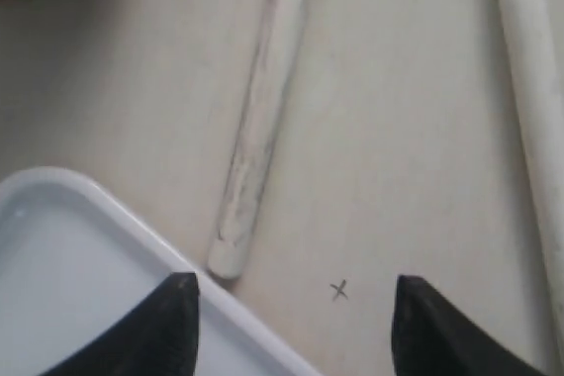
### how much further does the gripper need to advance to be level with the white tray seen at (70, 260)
8.1cm

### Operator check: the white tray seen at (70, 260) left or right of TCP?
left

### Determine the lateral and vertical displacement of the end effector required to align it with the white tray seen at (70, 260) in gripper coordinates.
left 9.7cm; down 3.3cm

